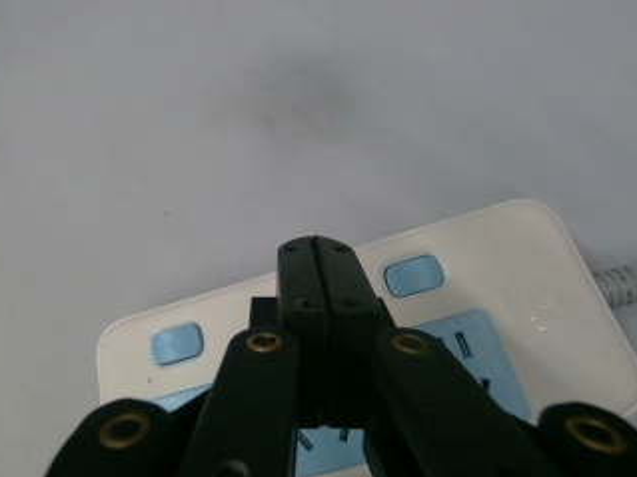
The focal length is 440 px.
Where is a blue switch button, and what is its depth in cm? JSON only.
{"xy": [178, 344], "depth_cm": 15.2}
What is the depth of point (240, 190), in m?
0.199
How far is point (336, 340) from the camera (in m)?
0.072
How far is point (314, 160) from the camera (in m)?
0.195
